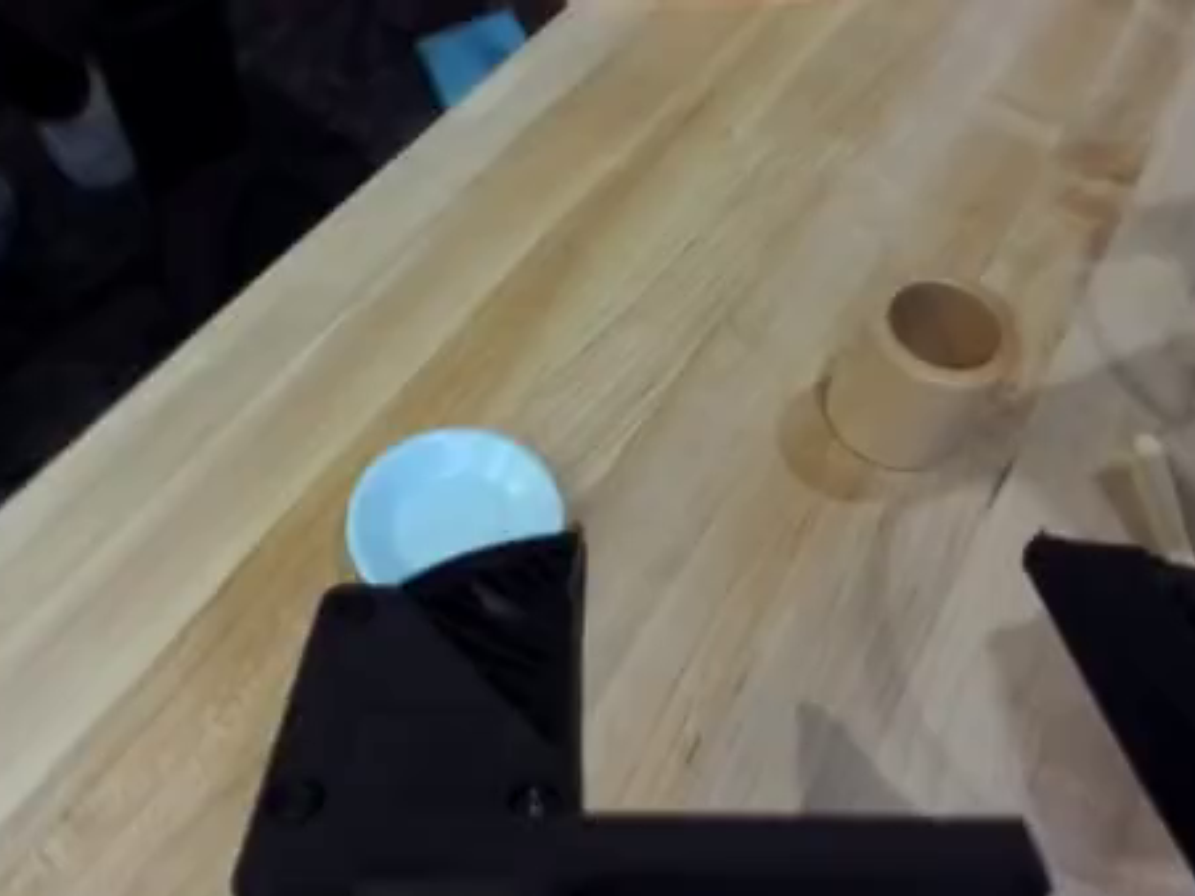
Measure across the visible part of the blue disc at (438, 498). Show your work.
Real size ≈ 7.8 cm
Edges: (345, 527), (545, 465)
Apparent size = sqrt((545 - 345)^2 + (527 - 465)^2) = 209 px
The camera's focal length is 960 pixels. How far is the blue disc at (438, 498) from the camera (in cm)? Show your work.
Distance = focal length * real size / apparent size = 960 * 7.8 / 209 = 35.8 cm
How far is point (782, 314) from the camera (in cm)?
43.9
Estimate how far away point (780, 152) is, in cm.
49.5
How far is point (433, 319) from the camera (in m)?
0.421
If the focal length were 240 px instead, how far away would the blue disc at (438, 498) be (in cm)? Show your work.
Distance = focal length * real size / apparent size = 240 * 7.8 / 209 = 9.0 cm
